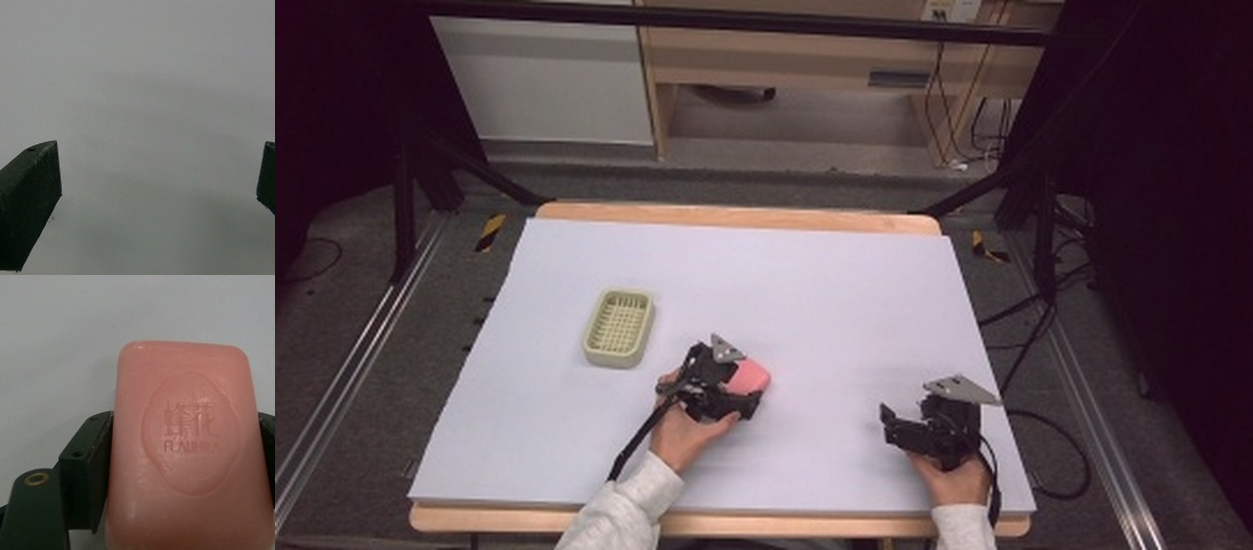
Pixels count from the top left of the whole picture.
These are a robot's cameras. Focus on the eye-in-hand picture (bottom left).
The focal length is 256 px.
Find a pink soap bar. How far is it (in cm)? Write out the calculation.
Location: (188, 451)
Opposite edges: (112, 449), (262, 449)
Apparent span = 262 - 112 = 150 px
Actual span ≈ 4.4 cm
Depth = focal length * actual span / apparent span = 256 * 4.4 / 150 = 7.5 cm
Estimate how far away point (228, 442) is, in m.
0.072
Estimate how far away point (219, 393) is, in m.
0.077
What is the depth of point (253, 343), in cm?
13.7
